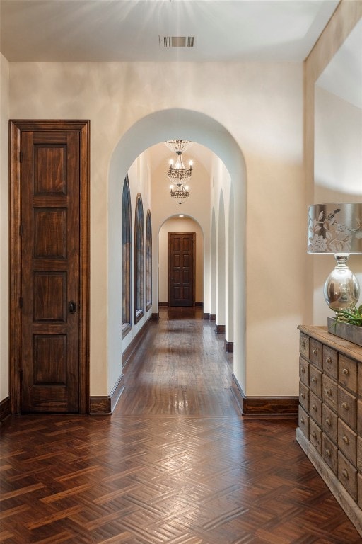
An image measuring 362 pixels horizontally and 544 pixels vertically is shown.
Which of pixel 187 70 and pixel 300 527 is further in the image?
pixel 187 70

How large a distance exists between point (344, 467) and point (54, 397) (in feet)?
10.1

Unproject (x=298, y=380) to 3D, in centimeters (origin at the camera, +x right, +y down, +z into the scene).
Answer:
(121, 112, 500)

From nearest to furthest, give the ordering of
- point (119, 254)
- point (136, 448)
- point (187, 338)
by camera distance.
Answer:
1. point (136, 448)
2. point (119, 254)
3. point (187, 338)

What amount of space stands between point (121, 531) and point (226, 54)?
166 inches

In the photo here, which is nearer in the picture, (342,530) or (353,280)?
(342,530)

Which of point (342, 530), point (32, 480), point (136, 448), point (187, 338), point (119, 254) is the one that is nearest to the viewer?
point (342, 530)

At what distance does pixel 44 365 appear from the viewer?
16.6 feet

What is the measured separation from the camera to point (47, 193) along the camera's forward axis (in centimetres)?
503

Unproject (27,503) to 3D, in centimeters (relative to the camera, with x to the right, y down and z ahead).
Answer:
(-101, 152, 318)

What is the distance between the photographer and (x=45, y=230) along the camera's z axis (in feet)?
16.5

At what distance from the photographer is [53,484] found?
11.3ft

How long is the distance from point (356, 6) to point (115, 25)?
1.98 m

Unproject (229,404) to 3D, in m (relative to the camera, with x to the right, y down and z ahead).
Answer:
(0.55, 1.49, 5.44)

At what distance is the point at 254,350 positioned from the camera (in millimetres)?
5027

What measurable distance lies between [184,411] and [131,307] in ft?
13.5

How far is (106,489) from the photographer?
133 inches

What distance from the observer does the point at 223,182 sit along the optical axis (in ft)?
33.2

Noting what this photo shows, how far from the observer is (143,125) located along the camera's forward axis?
5230mm

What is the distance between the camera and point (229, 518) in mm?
2990

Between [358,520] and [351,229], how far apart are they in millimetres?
1943

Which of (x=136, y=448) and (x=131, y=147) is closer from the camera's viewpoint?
(x=136, y=448)

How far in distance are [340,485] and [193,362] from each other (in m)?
4.94
